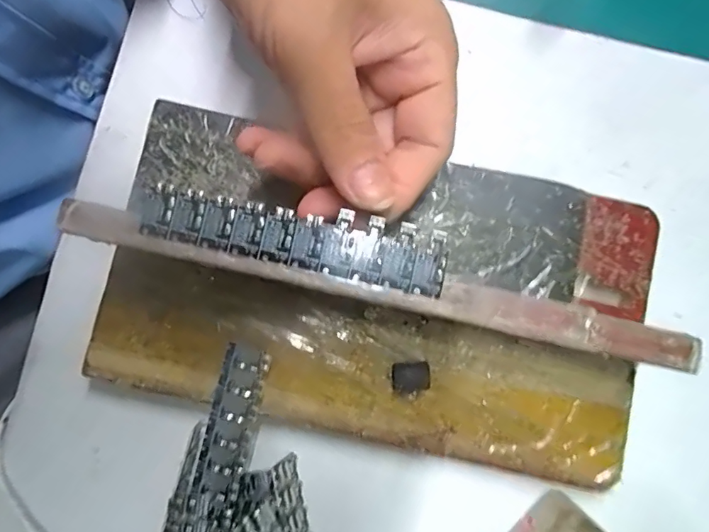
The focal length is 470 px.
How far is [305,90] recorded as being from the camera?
14.7 centimetres

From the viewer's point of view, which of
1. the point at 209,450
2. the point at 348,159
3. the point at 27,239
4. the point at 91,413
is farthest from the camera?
the point at 27,239

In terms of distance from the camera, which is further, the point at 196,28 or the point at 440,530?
the point at 196,28

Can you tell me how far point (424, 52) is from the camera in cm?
16.1

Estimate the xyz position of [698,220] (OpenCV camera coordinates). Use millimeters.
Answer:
(164, -21, 223)

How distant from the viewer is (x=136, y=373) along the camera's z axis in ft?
0.671

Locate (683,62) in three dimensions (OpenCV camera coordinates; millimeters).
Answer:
(161, -99, 229)

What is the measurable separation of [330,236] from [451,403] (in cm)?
9.5

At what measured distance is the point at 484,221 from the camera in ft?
0.684

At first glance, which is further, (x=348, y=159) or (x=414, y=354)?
(x=414, y=354)

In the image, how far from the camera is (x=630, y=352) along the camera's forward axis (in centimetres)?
16.2

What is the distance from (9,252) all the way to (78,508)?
14.9 cm

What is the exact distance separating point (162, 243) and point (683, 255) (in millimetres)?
230

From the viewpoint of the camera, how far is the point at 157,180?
0.212m

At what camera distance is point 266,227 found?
0.537 feet

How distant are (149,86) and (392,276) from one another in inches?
6.42

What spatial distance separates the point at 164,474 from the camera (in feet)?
0.706

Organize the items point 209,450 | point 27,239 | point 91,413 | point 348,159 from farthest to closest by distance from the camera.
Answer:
point 27,239
point 91,413
point 209,450
point 348,159

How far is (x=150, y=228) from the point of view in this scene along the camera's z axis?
16.5 centimetres

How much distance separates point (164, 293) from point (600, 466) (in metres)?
0.205

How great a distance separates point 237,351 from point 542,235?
0.143 metres

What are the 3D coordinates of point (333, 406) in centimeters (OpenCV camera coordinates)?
(-0.9, 6.1, 20.4)

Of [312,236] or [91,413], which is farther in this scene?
[91,413]
